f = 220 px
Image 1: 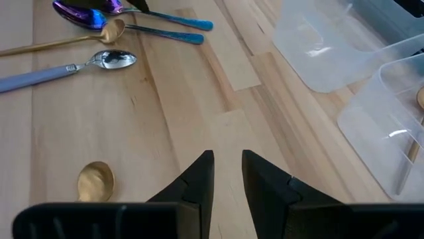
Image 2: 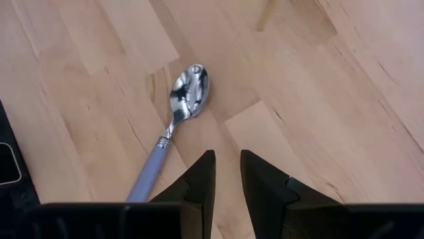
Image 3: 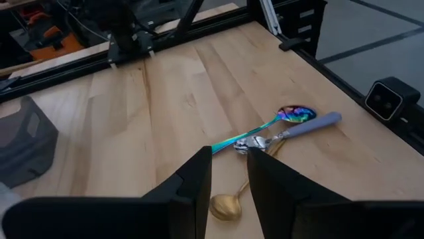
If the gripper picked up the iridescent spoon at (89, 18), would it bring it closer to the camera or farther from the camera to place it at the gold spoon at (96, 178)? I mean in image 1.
Closer

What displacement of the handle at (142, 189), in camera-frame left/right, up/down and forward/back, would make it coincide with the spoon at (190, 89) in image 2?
Right by 4.6 cm, up by 9.1 cm and back by 0.7 cm

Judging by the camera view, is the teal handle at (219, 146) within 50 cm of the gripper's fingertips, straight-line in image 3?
Yep

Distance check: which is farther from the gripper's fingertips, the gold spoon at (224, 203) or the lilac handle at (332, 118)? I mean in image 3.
The lilac handle

